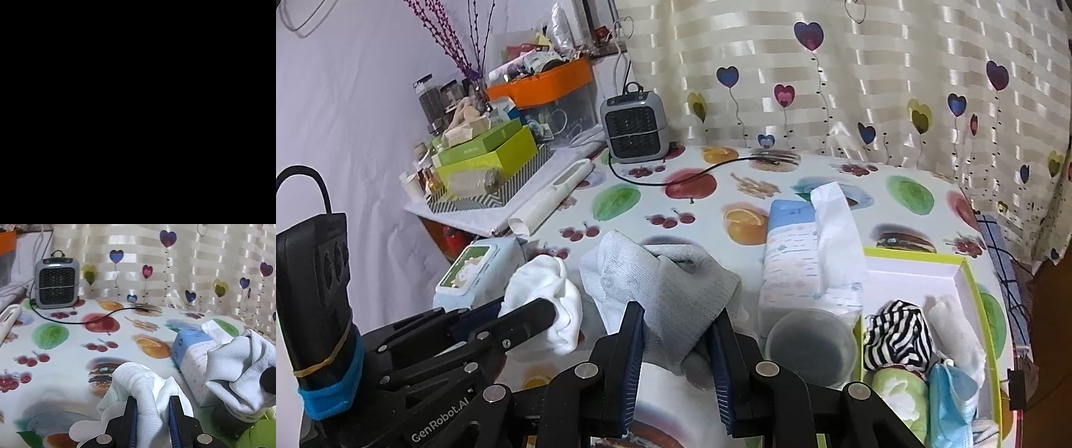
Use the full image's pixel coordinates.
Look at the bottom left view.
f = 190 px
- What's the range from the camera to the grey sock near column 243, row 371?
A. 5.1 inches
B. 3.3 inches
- A
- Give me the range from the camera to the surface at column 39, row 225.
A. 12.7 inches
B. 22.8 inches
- B
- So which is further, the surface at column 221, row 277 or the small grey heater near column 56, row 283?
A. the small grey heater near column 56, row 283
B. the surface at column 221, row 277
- B
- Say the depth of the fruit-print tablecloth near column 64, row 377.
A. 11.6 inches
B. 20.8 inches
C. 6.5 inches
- A
